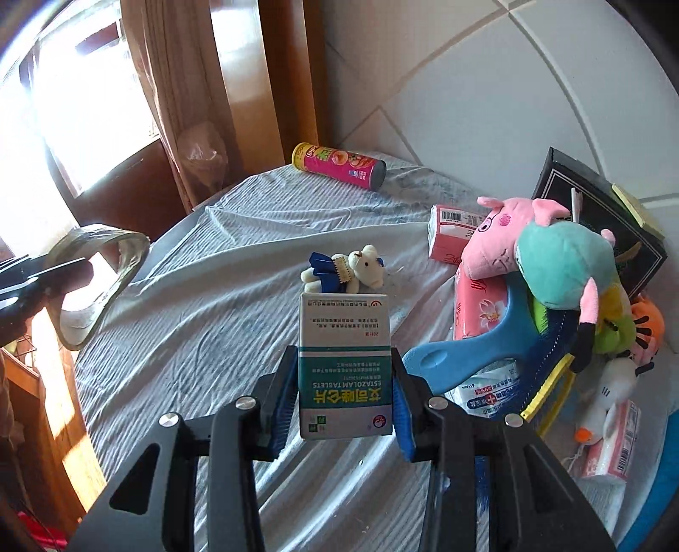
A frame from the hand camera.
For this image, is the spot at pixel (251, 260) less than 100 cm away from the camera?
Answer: Yes
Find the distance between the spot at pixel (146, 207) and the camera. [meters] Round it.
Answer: 1.15 m
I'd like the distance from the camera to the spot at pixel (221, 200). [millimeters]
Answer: 536 mm
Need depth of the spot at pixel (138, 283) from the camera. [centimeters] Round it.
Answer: 38 cm
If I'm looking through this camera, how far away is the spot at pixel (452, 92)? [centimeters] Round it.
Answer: 40 cm
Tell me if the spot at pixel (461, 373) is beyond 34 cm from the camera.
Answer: No
